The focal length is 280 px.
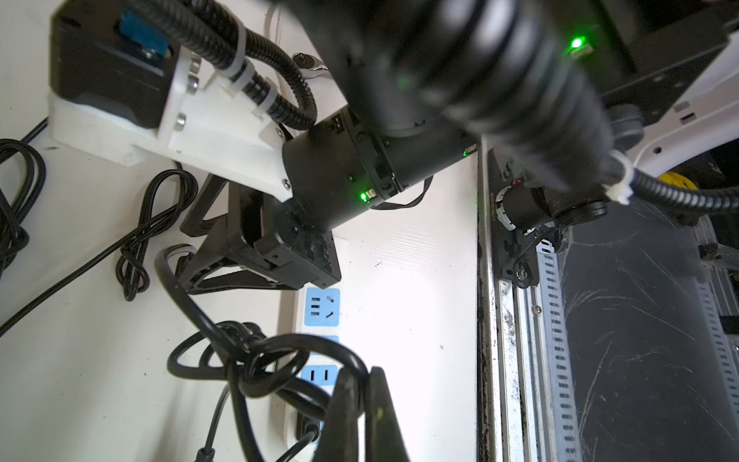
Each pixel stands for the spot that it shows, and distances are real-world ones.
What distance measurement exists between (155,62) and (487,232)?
1.313 feet

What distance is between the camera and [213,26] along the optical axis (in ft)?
0.33

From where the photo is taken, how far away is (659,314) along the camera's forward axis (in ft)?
1.56

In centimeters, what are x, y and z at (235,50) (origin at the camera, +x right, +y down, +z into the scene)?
(-5.4, -6.7, 10.8)

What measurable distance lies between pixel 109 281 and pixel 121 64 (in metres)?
0.23

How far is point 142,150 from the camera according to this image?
4.44 inches

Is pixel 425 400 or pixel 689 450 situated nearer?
pixel 425 400

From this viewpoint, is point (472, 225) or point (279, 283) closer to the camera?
point (279, 283)

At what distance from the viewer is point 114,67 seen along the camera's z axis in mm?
90

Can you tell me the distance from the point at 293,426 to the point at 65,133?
0.846ft

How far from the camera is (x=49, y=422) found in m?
0.21

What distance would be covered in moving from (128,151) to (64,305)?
220 mm

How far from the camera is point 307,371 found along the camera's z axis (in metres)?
0.25

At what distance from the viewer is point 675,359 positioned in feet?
1.51

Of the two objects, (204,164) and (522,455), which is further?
(522,455)

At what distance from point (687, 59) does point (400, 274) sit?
0.898 ft

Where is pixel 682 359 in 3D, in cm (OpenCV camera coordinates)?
(49.7, 19.0, 46.5)

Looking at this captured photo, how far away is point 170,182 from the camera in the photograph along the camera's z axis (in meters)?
0.28

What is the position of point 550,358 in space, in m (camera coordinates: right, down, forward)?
(0.239, 0.157, 0.381)

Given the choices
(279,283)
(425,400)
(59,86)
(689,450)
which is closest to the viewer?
(59,86)

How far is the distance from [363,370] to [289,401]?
0.05 meters

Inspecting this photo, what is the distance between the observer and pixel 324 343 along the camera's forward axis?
10.4 cm

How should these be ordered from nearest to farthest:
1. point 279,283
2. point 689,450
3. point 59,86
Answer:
point 59,86, point 279,283, point 689,450
